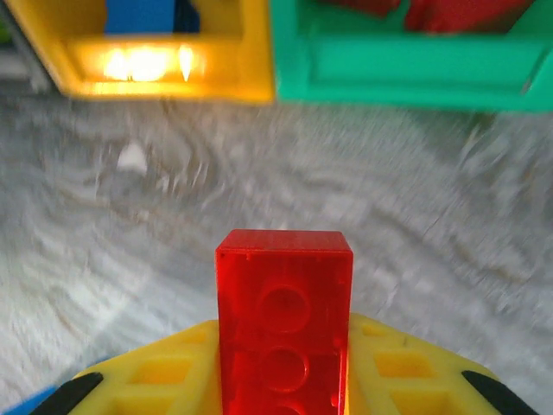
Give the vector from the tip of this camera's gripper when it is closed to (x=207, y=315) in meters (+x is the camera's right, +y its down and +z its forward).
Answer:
(-0.041, 0.026, 0.100)

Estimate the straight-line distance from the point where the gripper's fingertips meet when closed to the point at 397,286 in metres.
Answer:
0.102

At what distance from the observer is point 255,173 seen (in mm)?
193

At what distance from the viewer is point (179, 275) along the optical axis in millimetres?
199

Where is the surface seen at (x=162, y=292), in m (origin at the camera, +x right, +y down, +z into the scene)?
(-0.069, 0.050, 0.200)

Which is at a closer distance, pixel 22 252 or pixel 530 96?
pixel 530 96

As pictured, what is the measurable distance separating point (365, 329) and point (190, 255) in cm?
13.7

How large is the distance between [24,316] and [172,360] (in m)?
0.210

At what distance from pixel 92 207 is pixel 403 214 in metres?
0.188

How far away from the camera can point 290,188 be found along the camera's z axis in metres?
0.189

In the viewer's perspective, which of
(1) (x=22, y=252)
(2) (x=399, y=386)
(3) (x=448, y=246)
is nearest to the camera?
(2) (x=399, y=386)

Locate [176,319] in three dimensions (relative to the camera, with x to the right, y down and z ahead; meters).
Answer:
(-0.059, 0.066, 0.198)

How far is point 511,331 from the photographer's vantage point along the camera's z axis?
0.533 feet

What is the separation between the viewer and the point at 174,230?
0.201m

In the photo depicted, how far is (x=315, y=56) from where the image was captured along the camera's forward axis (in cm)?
14.5

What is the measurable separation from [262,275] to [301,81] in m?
0.106

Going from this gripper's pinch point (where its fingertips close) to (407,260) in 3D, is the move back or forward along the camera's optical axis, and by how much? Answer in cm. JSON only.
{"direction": "forward", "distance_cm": 8.1}

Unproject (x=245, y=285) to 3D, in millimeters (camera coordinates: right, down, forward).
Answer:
(-7, 17, 75)

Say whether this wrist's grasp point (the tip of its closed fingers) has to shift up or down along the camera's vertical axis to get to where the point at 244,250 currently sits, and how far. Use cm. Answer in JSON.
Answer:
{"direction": "up", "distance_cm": 2.6}

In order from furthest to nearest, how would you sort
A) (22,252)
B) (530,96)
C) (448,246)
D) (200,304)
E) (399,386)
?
1. (22,252)
2. (200,304)
3. (448,246)
4. (530,96)
5. (399,386)

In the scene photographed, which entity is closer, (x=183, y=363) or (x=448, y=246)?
(x=183, y=363)

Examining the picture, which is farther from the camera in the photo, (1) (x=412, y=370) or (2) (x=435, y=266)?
(2) (x=435, y=266)

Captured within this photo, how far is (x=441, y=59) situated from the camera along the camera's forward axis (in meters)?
0.136

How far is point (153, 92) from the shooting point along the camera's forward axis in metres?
0.175

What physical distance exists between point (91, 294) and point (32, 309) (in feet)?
0.149

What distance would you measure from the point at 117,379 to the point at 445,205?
163 mm

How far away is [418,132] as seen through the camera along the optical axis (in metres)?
0.177
